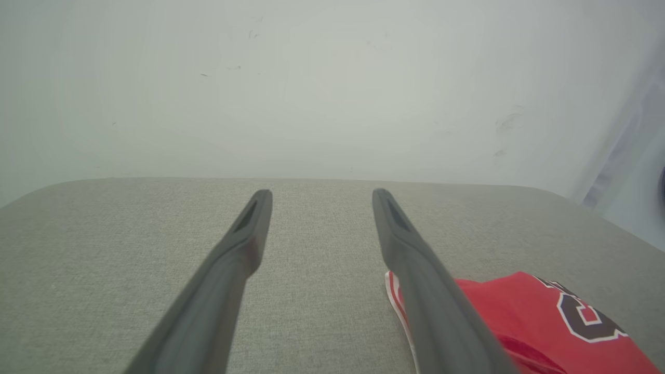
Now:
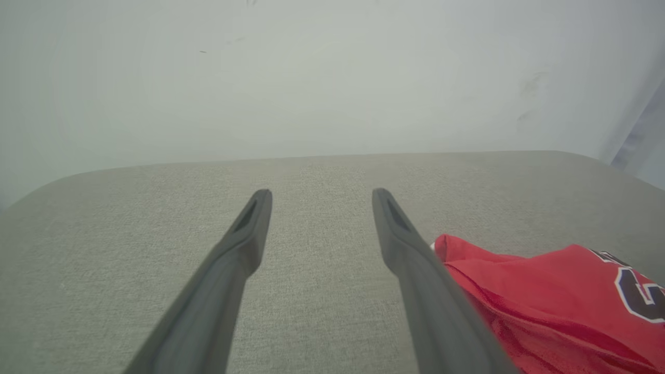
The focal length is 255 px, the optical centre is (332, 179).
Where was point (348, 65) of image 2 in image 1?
[338, 97]
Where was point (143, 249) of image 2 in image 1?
[132, 257]
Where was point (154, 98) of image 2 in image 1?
[153, 114]
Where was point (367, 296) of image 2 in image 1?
[336, 311]
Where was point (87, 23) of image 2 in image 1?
[96, 40]
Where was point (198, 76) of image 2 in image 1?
[198, 96]
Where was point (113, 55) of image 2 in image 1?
[118, 72]
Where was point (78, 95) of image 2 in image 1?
[79, 105]
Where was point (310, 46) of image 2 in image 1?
[305, 78]
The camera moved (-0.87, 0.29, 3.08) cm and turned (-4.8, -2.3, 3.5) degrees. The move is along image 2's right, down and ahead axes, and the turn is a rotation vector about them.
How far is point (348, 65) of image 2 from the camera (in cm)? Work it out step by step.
Match in image 1: (338, 97)
Lens distortion: small
Without the rotation = (338, 97) rotated by (4.8, 2.3, -3.5) degrees = (343, 72)
Parallax in y = 72 - 65 = 7 px, too small to triangulate
Depth ≈ 57.4 cm
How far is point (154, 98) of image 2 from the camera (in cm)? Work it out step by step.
Match in image 1: (153, 114)
Lens distortion: small
Without the rotation = (153, 114) rotated by (4.8, 2.3, -3.5) degrees = (160, 104)
Parallax in x = 160 - 154 = 6 px, too small to triangulate
Depth ≈ 53.9 cm
